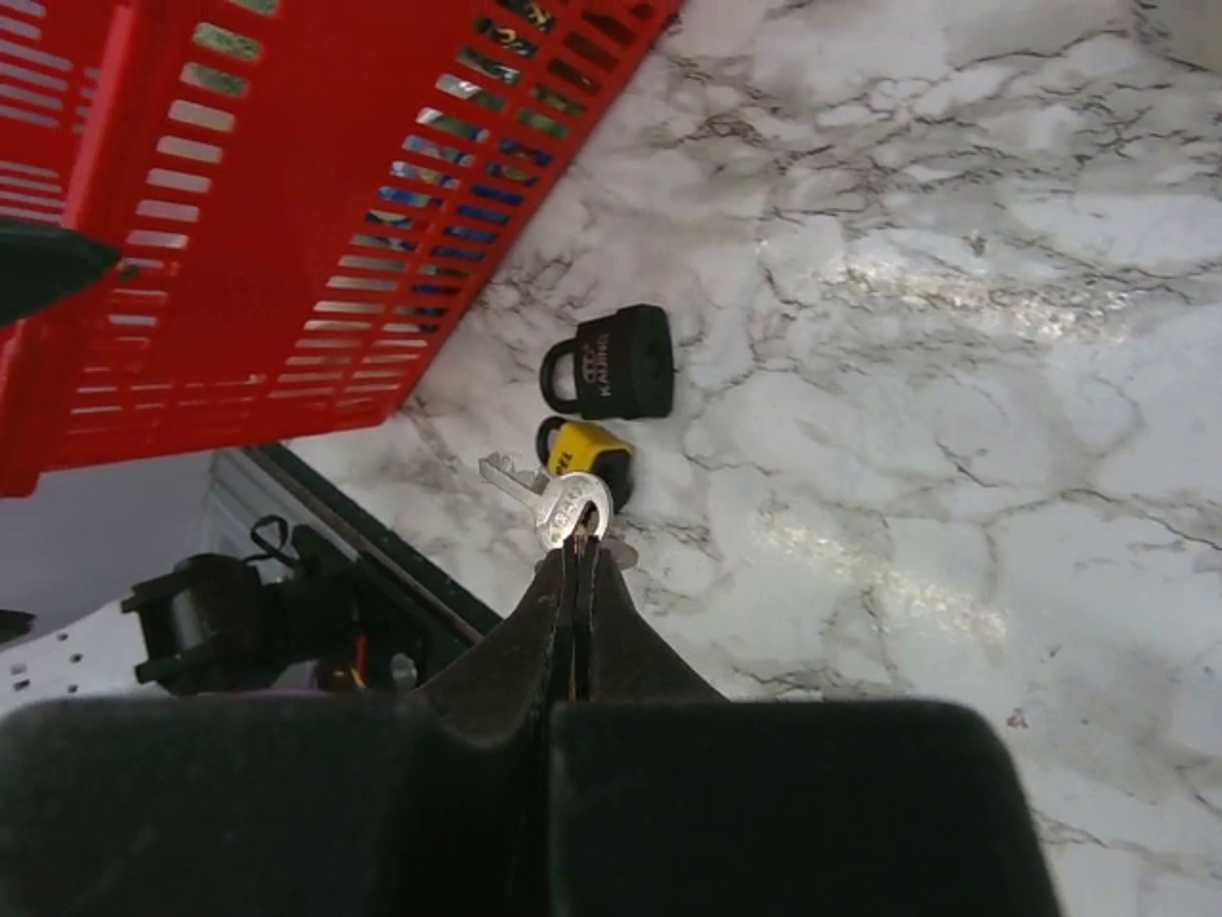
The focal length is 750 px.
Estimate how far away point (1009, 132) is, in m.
0.282
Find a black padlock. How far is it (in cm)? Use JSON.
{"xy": [621, 352], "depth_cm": 37.1}
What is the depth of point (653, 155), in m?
0.392
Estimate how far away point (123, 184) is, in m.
0.279
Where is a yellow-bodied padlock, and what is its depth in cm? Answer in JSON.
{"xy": [566, 444], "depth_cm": 40.0}
